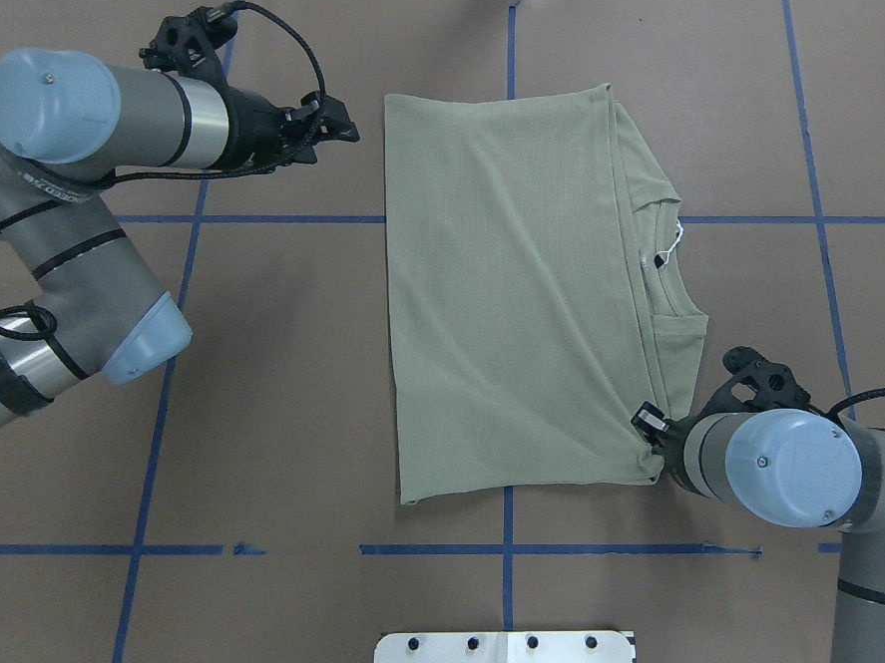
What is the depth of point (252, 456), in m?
0.791
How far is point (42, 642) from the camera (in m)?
0.716
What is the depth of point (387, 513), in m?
0.767
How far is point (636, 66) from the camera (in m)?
0.984
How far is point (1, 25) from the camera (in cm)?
99.6
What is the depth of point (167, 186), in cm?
90.8
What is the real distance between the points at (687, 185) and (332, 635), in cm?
67.9
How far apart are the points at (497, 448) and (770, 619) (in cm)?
34.0
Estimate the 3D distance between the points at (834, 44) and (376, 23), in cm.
66.1
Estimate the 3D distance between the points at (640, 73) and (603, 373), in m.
0.445
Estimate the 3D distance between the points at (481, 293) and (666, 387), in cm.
24.8
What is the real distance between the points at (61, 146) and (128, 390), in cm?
43.4
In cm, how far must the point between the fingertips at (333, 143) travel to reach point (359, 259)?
16.7
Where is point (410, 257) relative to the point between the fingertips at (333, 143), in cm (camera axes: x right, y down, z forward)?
6.8, 12.0, 9.6
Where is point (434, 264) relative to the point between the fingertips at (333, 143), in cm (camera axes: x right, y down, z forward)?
9.8, 12.8, 9.9
